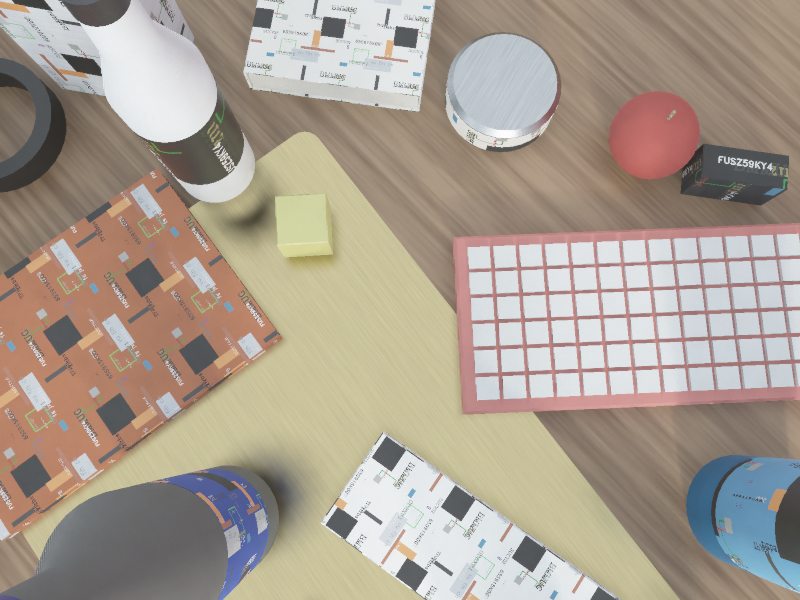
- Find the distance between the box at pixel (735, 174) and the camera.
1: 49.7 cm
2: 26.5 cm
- 1
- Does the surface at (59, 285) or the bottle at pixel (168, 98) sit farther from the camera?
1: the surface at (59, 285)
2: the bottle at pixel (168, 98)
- 1
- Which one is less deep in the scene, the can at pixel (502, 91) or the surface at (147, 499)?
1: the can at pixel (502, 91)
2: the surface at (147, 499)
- 2
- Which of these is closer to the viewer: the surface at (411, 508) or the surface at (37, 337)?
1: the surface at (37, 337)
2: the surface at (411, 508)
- 2
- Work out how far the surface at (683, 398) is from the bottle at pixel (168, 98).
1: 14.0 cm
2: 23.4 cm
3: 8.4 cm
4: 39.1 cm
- 4
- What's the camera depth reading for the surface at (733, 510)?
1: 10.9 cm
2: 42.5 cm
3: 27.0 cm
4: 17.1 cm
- 2
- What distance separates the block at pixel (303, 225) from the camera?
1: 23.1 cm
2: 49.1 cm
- 2
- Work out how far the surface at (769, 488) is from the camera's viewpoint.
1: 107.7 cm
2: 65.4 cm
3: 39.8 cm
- 3
